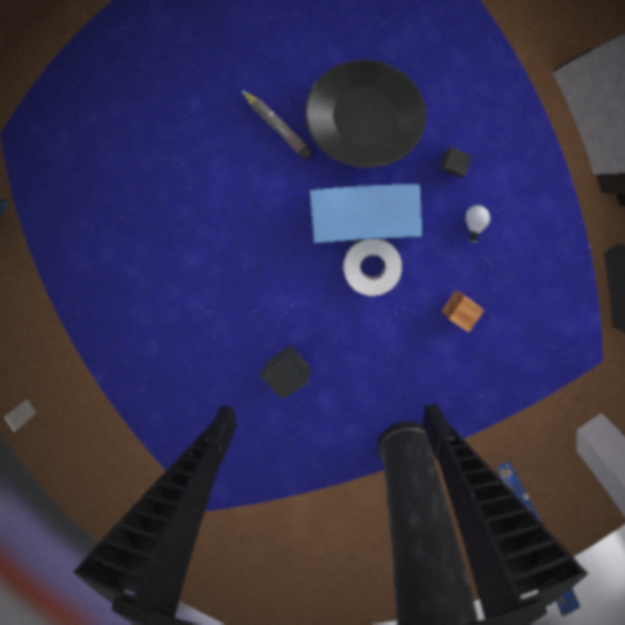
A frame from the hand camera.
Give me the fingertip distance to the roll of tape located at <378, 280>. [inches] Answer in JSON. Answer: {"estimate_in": 9.3}
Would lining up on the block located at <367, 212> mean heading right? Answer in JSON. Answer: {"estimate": true}
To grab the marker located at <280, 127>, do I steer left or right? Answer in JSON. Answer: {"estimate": "left"}
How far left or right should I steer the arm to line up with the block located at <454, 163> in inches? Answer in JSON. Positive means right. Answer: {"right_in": 5.6}
